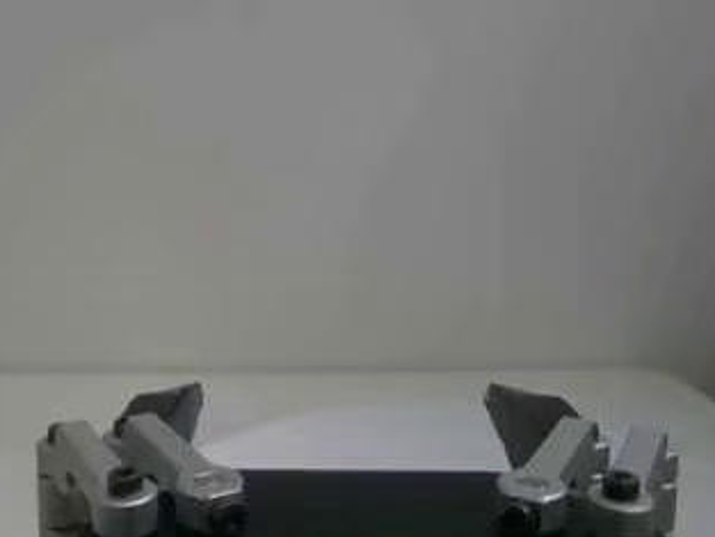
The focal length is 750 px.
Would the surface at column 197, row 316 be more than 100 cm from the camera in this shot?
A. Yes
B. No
B
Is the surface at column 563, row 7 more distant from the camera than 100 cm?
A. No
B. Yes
A
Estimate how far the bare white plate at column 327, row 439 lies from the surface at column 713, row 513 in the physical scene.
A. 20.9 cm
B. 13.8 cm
A
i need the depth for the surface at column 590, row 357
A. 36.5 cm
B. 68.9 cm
B
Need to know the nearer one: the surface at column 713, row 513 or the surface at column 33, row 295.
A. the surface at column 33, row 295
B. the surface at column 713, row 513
B
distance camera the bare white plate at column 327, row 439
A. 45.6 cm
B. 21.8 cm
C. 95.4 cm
A
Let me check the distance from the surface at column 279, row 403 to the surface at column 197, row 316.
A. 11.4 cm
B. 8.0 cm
A
